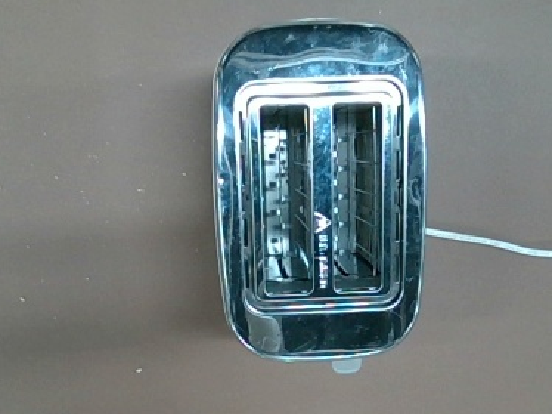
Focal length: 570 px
Planning a pinch grasp on the toaster: how wide is it? Use mm.
My estimate is 154 mm.
Could you tell me how long the toaster is in the real world? Use mm.
About 245 mm.
How far does the toaster lie from the point of view of this shot? Use mm.
Looks like 412 mm.
